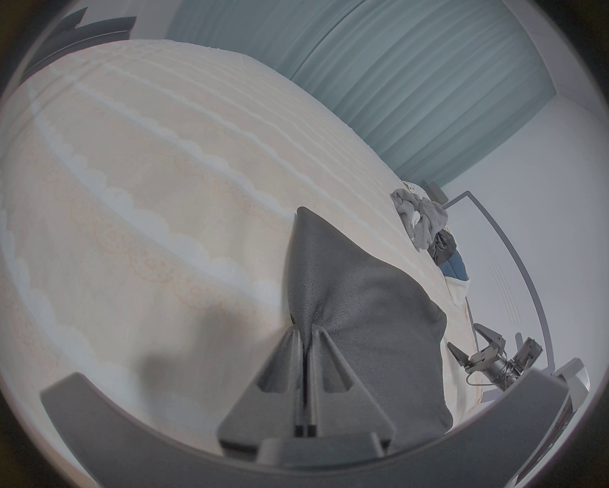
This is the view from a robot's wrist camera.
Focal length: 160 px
Q: So how far away from us is the spot at pixel 378,131 in this picture?
A: 114.3 centimeters.
Q: Tell me how far into the scene the spot at pixel 372,158 sits, measured from the camera.
A: 73.9 centimeters.
Q: For this image, is the camera closer to the spot at pixel 176,240 or not, when compared with the spot at pixel 455,259? Answer yes or no.
A: Yes.
Q: Along the viewing direction, how far away is the spot at pixel 191,338?
A: 6.2 centimeters.
Q: camera to the spot at pixel 251,250 longer than camera to the spot at pixel 228,306? Answer yes or no.
A: Yes.
Q: Between the spot at pixel 228,306 and the spot at pixel 455,259, how far is it?
A: 77.3 centimeters.
